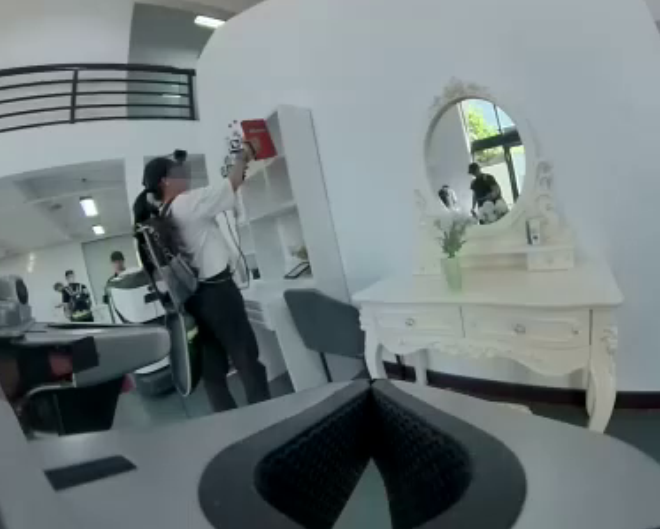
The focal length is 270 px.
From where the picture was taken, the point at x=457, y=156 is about 106.7 cm away.
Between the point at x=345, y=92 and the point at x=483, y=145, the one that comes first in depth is the point at x=483, y=145.
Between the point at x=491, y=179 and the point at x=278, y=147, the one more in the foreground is the point at x=491, y=179.
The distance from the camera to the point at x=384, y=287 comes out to 119.4 cm.
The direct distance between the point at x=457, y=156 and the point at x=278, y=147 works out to 112.1 cm.
